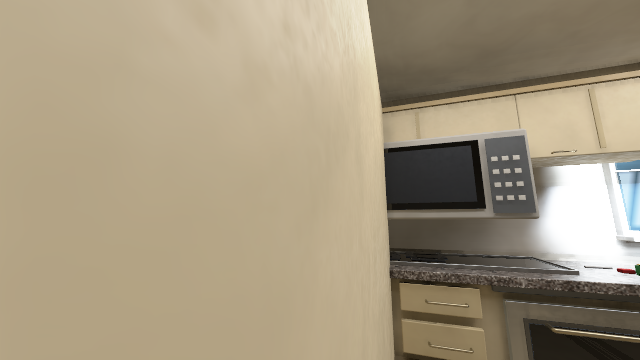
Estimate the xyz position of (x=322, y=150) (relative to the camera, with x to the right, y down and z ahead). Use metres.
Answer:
(0.003, -0.032, 0.248)

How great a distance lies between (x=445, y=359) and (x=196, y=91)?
207.2cm

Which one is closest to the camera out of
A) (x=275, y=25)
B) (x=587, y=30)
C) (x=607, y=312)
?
(x=275, y=25)

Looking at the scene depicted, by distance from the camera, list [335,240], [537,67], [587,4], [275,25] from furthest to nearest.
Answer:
1. [537,67]
2. [587,4]
3. [335,240]
4. [275,25]

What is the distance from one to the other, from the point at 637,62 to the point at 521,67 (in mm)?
998

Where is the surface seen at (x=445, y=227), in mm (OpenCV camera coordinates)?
(1281, 485, 2344)

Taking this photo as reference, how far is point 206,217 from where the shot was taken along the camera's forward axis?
9.2cm

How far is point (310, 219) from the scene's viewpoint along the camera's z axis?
0.664ft

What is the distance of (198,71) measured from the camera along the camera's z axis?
3.64 inches

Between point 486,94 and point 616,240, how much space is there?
1666 millimetres

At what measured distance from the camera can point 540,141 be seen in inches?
66.96

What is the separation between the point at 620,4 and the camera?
1.51 metres

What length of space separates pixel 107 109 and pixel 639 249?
10.783ft

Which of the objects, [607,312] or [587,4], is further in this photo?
[587,4]

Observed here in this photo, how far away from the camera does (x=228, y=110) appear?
10.8cm

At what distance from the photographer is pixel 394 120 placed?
2.07 meters

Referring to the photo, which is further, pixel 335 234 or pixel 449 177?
pixel 449 177

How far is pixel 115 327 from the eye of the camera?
0.06 m

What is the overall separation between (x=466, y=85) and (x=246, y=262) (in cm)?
299.6

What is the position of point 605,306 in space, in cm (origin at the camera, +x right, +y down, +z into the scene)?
(163.9, 72.6, 131.9)

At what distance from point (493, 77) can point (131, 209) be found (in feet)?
9.97

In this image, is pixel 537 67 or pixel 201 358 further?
pixel 537 67

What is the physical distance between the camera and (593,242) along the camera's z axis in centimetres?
197.5
